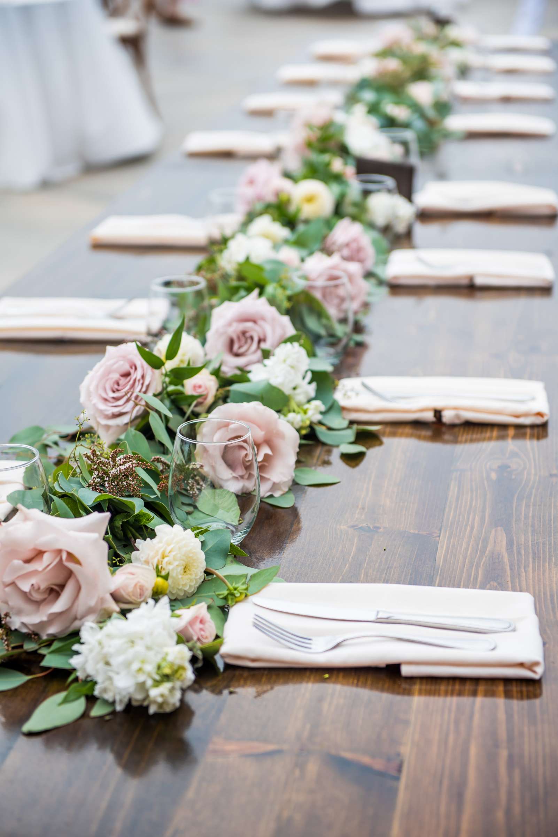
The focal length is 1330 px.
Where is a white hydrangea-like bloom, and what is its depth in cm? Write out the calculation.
Pixel: (135, 659)
Endpoints: (74, 645), (194, 676)
Size in the image = sqrt((194 - 74)**2 + (676 - 645)**2) = 124 px
True size ~ 9.3 cm
Depth = focal length * true size / size in the image = 1330 * 9.3 / 124 = 99.8 cm
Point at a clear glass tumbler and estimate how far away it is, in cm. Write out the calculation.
Pixel: (214, 476)
Endpoints: (209, 417), (232, 542)
Size in the image = sqrt((232 - 209)**2 + (542 - 417)**2) = 127 px
True size ~ 10.9 cm
Depth = focal length * true size / size in the image = 1330 * 10.9 / 127 = 114.1 cm
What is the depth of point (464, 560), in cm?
118.1
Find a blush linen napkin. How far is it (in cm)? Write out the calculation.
Pixel: (391, 651)
Endpoints: (225, 626), (539, 636)
Size in the image = sqrt((539 - 225)**2 + (636 - 626)**2) = 314 px
True size ~ 25.0 cm
Depth = focal length * true size / size in the image = 1330 * 25.0 / 314 = 105.9 cm
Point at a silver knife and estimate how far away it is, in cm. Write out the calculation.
Pixel: (385, 616)
Endpoints: (252, 601), (513, 628)
Size in the image = sqrt((513 - 252)**2 + (628 - 601)**2) = 262 px
True size ~ 21.3 cm
Depth = focal length * true size / size in the image = 1330 * 21.3 / 262 = 108.1 cm
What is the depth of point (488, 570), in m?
1.17
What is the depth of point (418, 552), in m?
1.19
